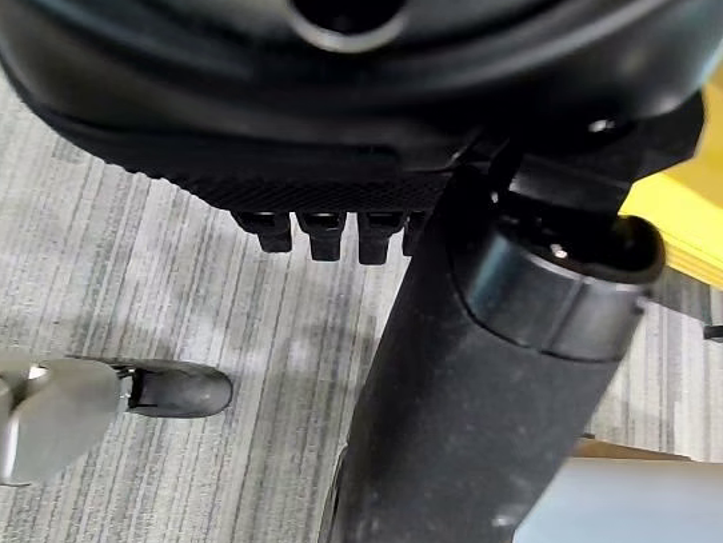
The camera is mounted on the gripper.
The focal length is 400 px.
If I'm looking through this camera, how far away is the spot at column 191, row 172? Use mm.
Approximately 67 millimetres.

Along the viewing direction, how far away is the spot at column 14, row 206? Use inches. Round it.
Approximately 19 inches.

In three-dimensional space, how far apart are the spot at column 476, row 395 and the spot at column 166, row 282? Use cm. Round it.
Approximately 53 centimetres.

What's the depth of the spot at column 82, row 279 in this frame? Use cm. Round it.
Approximately 48 centimetres.

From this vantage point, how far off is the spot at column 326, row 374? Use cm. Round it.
Approximately 57 centimetres.

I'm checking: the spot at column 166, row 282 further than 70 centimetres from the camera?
No.

